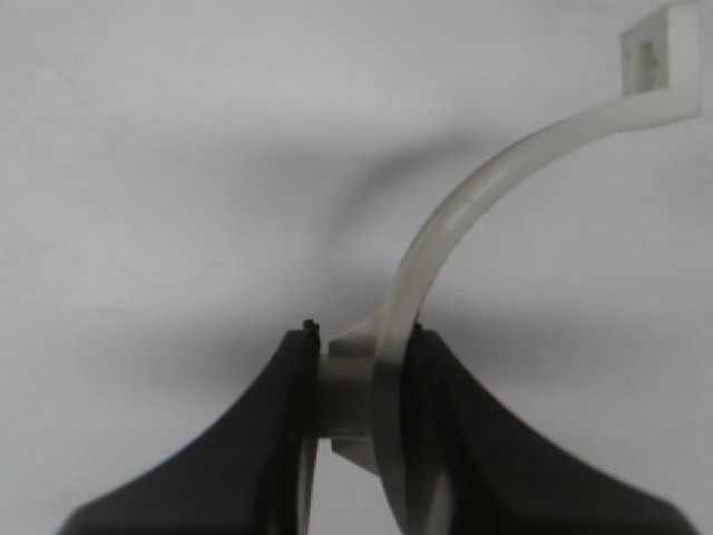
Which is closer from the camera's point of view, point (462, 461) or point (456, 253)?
point (462, 461)

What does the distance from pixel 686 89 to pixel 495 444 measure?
83 millimetres

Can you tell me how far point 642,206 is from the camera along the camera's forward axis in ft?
0.713

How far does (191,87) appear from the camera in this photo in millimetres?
199

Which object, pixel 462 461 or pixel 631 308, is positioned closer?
pixel 462 461

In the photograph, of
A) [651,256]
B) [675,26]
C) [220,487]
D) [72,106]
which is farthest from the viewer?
[651,256]

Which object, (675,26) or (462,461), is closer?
(462,461)

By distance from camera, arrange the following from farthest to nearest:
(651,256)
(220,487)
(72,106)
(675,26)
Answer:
(651,256)
(72,106)
(675,26)
(220,487)

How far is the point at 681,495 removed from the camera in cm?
22.9

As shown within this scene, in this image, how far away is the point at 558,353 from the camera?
22.0cm

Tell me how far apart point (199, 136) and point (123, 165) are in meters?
0.029

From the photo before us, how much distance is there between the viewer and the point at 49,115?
0.196 meters

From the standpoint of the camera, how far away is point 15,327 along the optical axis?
0.200 m

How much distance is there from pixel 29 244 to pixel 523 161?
0.175 metres

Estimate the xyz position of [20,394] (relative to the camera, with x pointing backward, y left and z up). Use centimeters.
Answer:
(-20.2, 12.4, -5.5)

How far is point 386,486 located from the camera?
11.8cm

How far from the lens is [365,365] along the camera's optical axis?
0.122 meters

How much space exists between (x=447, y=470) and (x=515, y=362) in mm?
150

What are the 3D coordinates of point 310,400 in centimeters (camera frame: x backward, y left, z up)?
(-11.0, 1.0, -3.2)

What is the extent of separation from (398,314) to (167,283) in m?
0.119

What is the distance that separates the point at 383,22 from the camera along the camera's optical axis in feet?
0.668

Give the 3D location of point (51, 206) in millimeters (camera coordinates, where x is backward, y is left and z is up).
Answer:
(-198, 110, 13)

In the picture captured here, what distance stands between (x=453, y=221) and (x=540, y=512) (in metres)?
0.063
